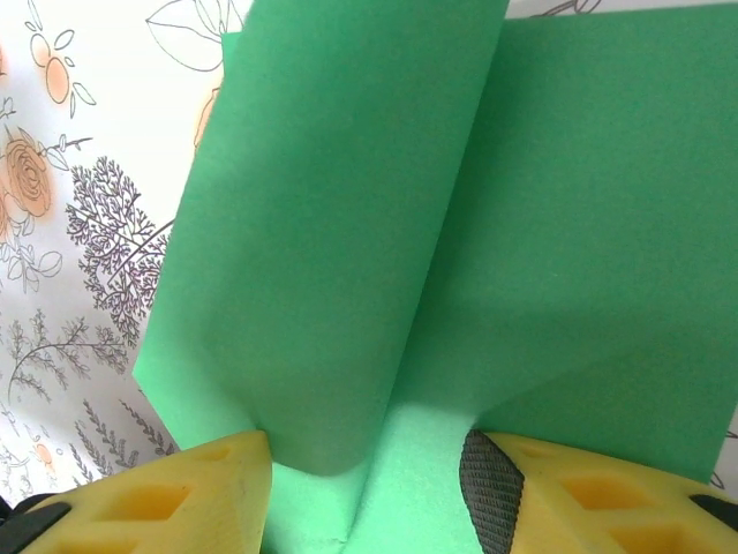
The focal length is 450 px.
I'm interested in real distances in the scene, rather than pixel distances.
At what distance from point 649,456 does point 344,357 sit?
54 mm

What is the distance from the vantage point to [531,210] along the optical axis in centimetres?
7.3

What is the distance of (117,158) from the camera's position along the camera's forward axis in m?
0.124

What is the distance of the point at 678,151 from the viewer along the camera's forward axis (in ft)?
0.200

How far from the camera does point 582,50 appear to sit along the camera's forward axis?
0.063 meters

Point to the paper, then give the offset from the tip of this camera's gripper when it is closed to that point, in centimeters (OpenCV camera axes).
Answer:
(334, 231), offset (-0.7, -4.3, -1.8)

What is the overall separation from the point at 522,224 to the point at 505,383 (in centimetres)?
2.9

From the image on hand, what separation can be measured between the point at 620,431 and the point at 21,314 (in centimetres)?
22.1

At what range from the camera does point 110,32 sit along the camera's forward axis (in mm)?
112

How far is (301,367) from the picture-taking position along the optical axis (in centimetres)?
8.4

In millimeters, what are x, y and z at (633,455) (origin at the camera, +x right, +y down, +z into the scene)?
(44, 30, 75)

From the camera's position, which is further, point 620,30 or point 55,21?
point 55,21

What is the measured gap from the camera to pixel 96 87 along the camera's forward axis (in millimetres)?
120

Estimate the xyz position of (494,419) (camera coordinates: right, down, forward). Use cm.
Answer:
(2.3, 2.7, 8.5)

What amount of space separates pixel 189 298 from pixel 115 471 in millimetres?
138

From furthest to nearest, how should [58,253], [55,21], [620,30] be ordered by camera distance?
1. [58,253]
2. [55,21]
3. [620,30]

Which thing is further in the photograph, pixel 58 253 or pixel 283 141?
pixel 58 253

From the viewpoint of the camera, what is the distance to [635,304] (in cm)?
6.9
